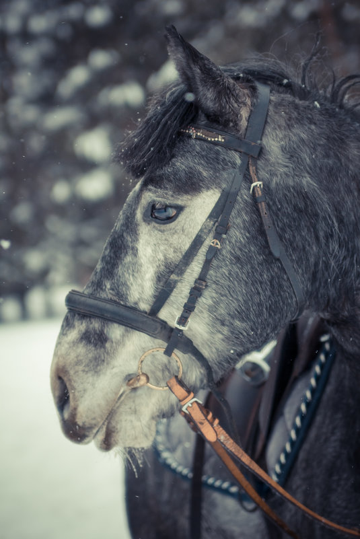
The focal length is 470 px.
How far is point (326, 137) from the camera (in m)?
0.747
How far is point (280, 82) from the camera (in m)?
0.836
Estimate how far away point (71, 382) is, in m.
0.729
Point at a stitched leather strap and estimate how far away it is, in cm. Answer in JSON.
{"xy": [276, 239], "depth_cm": 70.6}
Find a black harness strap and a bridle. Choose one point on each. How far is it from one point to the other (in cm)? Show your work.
Black harness strap: pixel (231, 200), depth: about 69.8 cm
Bridle: pixel (189, 255), depth: about 69.5 cm
Difference in the image plane: about 10.4 cm
Depth difference = 69.8 - 69.5 = 0.3 cm
Total distance = sqrt(difference in the image plane^2 + depth difference^2) = sqrt(10.4^2 + 0.3^2) = 10.4 cm
